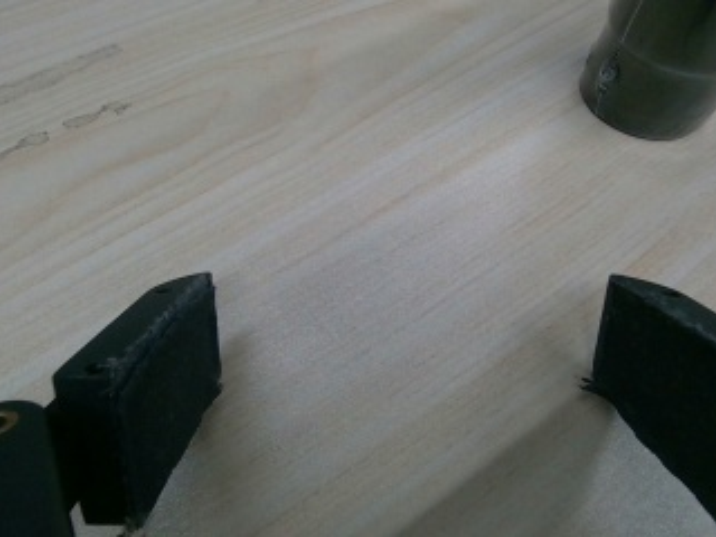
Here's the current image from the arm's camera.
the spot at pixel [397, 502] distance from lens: 0.092 m
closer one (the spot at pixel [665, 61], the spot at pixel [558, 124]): the spot at pixel [665, 61]
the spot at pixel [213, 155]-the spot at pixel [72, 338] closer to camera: the spot at pixel [72, 338]
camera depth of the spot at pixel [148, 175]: 0.129 m
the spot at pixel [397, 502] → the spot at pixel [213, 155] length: 0.097 m
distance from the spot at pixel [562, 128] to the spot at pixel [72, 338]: 0.136 m
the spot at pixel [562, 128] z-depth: 0.136 m
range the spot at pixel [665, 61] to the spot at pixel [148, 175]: 0.134 m
